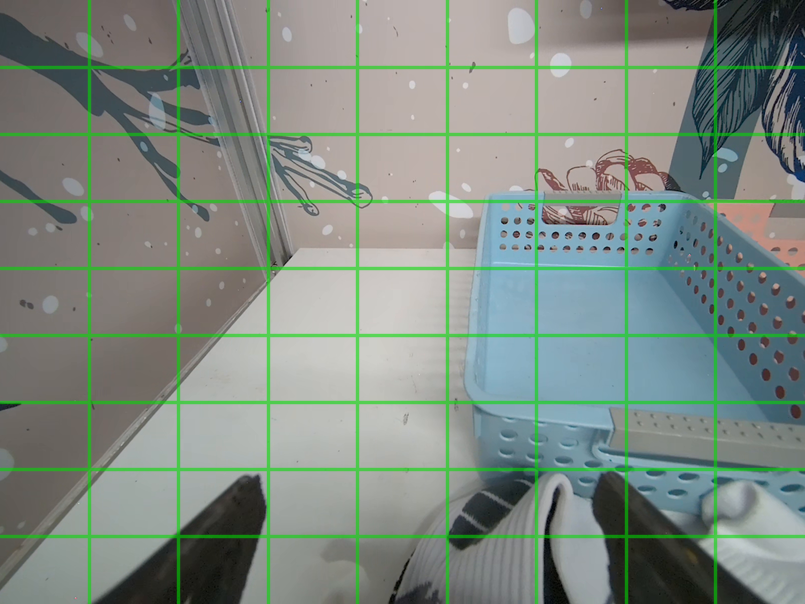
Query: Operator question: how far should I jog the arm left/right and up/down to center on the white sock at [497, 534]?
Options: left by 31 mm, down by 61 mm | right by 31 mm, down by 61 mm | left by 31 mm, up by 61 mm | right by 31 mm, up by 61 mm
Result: right by 31 mm, down by 61 mm
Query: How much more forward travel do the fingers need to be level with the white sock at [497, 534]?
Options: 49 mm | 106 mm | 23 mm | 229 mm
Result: 23 mm
